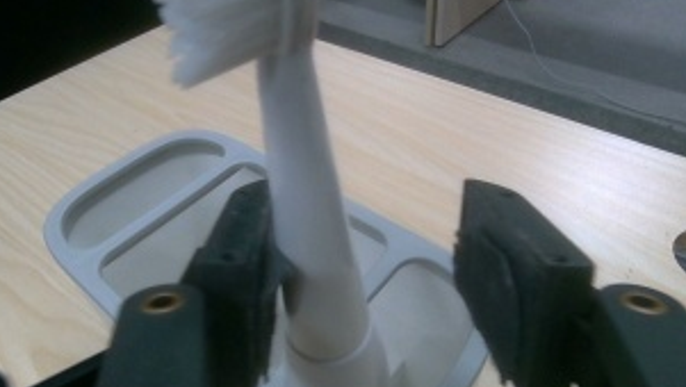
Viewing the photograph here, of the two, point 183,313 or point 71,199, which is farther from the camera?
point 71,199

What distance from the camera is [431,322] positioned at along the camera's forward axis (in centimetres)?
15.9

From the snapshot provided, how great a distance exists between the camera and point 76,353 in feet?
0.845

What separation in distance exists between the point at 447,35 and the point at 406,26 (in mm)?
217

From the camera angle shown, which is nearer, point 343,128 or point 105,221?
point 105,221

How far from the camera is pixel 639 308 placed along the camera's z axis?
6.8cm

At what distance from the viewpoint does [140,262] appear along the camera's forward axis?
168mm

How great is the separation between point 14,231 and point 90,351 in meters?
0.123

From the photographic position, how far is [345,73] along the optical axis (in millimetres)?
446

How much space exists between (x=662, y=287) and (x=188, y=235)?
25.0 centimetres

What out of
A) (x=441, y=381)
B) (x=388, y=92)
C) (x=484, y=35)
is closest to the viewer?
(x=441, y=381)

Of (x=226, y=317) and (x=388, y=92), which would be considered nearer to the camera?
(x=226, y=317)

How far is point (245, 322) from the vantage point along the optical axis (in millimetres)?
69

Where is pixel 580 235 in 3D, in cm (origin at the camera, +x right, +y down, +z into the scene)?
(14.2, 2.5, 30.3)

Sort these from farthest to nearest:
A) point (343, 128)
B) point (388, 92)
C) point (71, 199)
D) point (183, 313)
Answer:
1. point (388, 92)
2. point (343, 128)
3. point (71, 199)
4. point (183, 313)

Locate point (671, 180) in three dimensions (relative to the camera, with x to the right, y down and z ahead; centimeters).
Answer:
(21.6, -0.8, 33.2)

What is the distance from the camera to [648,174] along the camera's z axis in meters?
0.337

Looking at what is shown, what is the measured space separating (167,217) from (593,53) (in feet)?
5.929

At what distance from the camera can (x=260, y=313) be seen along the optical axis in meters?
0.072

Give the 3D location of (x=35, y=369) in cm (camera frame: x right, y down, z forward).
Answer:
(-16.0, 9.2, 25.2)

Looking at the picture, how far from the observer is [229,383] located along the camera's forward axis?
71 millimetres

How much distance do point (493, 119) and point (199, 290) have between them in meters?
0.356

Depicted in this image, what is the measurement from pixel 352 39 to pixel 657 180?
1597 mm
